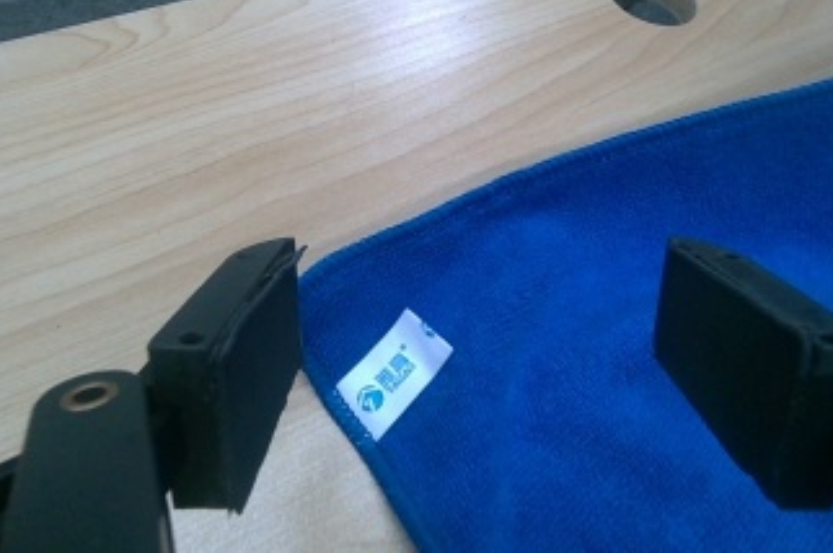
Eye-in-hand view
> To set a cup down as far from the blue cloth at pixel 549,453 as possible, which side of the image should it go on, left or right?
left
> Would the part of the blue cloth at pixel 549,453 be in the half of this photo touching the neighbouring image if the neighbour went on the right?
yes
